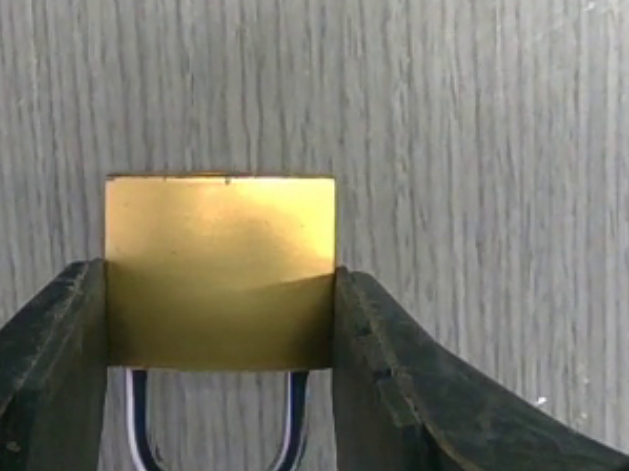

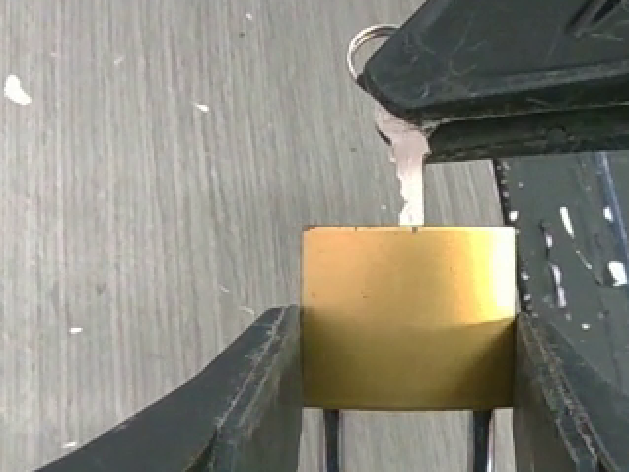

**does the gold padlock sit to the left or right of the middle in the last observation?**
Right.

